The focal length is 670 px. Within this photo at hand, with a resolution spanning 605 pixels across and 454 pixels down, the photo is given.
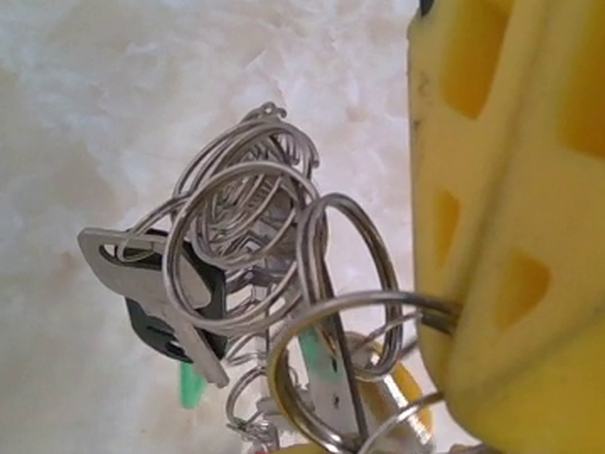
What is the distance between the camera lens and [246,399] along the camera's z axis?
271 millimetres

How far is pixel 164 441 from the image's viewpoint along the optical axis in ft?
0.850

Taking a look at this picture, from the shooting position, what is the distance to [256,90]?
0.378m

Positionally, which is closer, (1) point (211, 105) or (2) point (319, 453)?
(2) point (319, 453)

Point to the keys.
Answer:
(135,260)

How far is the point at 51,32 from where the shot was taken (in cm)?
38.8

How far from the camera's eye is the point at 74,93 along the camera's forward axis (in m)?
0.363

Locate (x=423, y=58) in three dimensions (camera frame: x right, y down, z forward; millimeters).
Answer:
(12, -16, 63)

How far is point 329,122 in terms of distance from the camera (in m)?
0.369

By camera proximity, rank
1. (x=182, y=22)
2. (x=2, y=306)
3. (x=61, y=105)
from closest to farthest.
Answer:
(x=2, y=306), (x=61, y=105), (x=182, y=22)

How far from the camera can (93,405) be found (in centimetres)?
26.5

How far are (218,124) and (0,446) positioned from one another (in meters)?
0.183

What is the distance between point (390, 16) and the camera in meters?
0.432

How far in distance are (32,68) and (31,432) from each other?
200mm

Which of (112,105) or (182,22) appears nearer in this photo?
(112,105)

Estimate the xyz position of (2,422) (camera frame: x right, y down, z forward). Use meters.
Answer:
(-0.111, 0.073, 0.259)

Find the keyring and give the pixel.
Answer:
[263, 210]

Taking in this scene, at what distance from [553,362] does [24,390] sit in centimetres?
26.4
